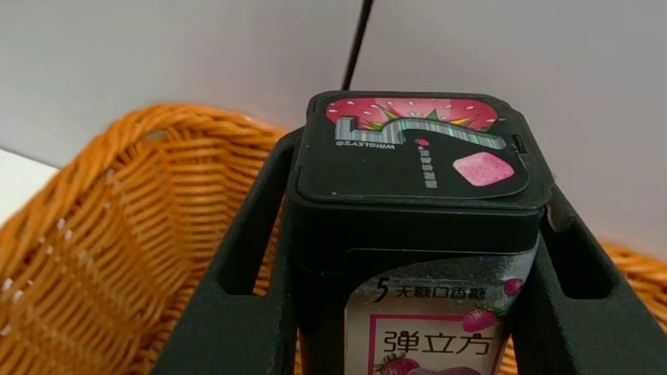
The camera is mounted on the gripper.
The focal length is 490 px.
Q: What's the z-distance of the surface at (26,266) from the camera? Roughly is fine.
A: Roughly 16 centimeters
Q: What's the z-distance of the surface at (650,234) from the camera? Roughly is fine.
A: Roughly 21 centimeters
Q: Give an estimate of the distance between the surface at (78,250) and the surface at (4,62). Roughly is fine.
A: Roughly 12 centimeters
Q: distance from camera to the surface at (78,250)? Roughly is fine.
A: Roughly 19 centimeters
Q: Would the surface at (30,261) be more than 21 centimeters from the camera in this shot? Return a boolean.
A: False
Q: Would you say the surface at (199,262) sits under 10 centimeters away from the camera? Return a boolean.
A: False
